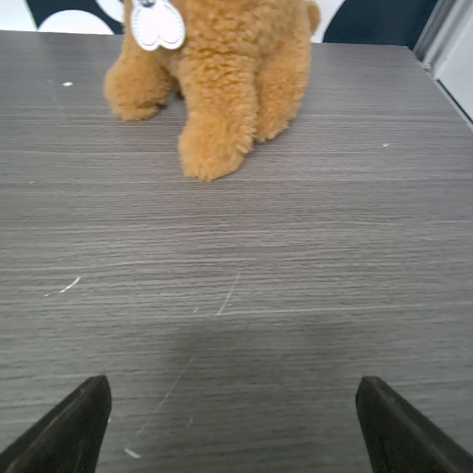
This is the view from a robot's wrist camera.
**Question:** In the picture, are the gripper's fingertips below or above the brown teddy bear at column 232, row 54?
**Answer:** Below.

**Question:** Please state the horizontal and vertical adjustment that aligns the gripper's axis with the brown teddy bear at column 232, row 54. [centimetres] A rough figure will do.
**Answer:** Left: 1 cm and up: 11 cm.

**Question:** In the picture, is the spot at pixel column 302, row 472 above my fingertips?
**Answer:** No.

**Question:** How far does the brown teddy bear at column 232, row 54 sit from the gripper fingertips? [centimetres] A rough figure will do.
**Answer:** Roughly 18 cm.

